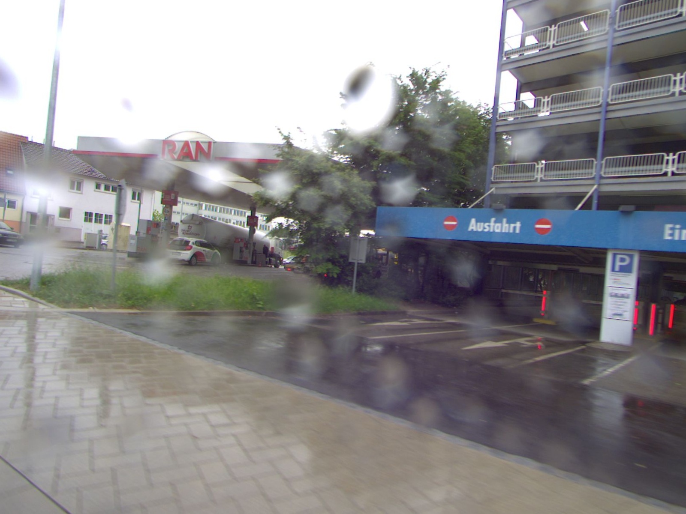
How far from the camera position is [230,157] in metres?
18.7

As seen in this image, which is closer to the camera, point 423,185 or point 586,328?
point 586,328

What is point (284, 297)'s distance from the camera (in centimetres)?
1165

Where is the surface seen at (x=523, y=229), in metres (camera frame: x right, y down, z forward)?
(5.45, -0.79, 12.60)

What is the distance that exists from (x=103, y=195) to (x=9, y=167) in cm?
799

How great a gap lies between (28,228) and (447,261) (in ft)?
133

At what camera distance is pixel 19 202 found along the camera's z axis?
4139 cm

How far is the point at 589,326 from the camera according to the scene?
57.2 ft

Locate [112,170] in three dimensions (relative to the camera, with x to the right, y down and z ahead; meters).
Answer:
(-12.46, -4.50, 23.40)

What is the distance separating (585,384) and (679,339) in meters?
12.8

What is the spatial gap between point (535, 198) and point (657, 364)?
13942mm

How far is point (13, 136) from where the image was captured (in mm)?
44042

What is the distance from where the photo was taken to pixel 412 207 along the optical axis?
57.6ft

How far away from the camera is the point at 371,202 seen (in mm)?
17712

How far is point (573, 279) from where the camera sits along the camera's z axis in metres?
32.1

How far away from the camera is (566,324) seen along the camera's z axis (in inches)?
675

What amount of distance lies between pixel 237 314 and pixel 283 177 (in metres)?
5.28

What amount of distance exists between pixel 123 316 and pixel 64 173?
145ft

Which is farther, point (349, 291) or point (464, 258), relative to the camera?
point (464, 258)

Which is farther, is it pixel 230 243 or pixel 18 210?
pixel 18 210

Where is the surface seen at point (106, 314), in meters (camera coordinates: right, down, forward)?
(-4.30, 1.02, 7.83)

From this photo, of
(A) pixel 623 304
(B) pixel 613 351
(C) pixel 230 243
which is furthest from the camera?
(C) pixel 230 243

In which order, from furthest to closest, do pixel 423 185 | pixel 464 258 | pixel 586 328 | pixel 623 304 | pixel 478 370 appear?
pixel 464 258 → pixel 478 370 → pixel 423 185 → pixel 586 328 → pixel 623 304
